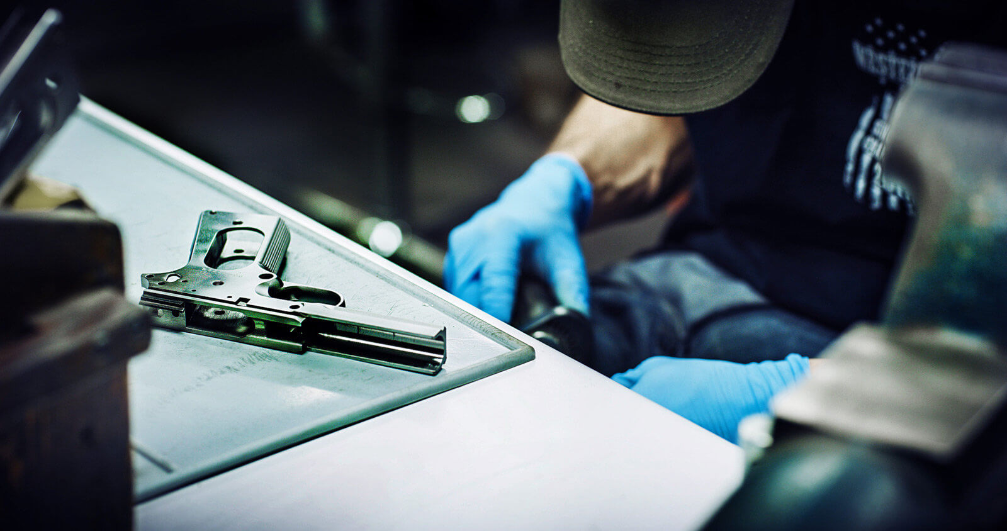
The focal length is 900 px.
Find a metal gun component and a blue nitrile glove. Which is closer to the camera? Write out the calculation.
Metal gun component: at (273, 304), depth ≈ 54.1 cm
Blue nitrile glove: at (713, 388), depth ≈ 62.1 cm
Comparison: 54.1 < 62.1
Closer to the camera: metal gun component
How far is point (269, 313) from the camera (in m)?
0.54
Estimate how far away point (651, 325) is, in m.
0.84
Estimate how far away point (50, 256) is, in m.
0.38
